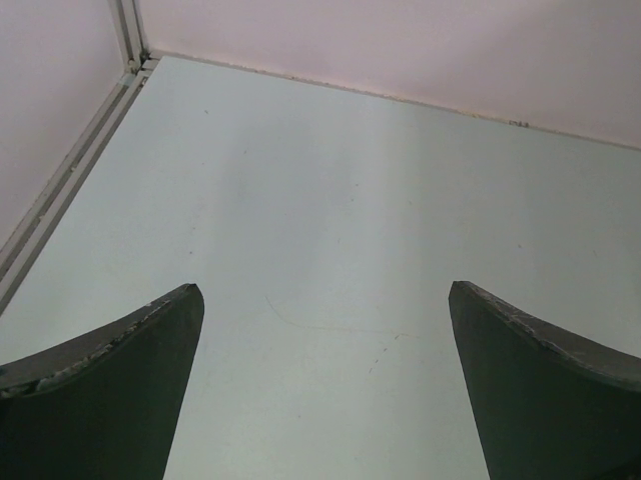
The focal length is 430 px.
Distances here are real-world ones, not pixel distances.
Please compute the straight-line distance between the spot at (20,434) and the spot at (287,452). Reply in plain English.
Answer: The vector from the spot at (20,434) to the spot at (287,452) has a length of 0.329 m.
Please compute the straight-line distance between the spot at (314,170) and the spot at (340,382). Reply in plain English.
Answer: The vector from the spot at (314,170) to the spot at (340,382) has a length of 0.271 m.
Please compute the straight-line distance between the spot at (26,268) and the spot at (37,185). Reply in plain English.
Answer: The vector from the spot at (26,268) to the spot at (37,185) has a length of 0.134 m.
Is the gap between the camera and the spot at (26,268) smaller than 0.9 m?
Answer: yep
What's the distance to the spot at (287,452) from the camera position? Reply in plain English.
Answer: Seen from the camera, the spot at (287,452) lies at a depth of 0.356 m.
